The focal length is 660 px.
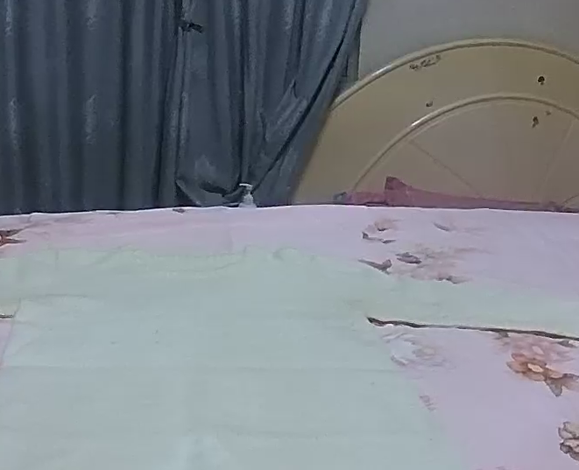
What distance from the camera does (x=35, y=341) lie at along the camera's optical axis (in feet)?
1.81

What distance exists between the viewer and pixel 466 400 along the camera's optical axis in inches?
21.40

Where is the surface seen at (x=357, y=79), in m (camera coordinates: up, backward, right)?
(0.522, -2.121, 0.233)

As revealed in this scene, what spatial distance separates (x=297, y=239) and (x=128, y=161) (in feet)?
3.89

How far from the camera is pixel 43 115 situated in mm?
1860

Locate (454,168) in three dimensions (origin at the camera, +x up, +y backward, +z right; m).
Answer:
(0.251, -2.262, 0.582)

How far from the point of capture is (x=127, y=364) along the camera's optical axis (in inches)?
20.88

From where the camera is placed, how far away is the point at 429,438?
475 mm

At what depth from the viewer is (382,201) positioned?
2.20m

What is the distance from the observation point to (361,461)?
0.43 m

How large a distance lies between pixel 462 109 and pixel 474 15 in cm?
34.6

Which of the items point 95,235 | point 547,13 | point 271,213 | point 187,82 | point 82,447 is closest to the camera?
point 82,447

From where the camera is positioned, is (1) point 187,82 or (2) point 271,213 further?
(1) point 187,82

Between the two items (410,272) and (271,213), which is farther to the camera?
(271,213)

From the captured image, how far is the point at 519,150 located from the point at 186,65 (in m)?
1.22

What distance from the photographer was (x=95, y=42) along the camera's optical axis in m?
1.84

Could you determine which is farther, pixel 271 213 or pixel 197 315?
pixel 271 213

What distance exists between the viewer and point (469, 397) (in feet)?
1.80

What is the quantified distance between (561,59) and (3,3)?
1.89m

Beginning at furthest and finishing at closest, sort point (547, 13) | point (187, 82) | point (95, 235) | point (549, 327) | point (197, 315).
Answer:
point (547, 13) > point (187, 82) > point (95, 235) > point (549, 327) > point (197, 315)

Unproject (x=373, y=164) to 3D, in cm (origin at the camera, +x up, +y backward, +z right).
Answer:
(24.4, -218.9, 28.4)

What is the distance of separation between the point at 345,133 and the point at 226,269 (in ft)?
4.75

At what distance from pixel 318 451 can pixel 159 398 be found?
0.429ft
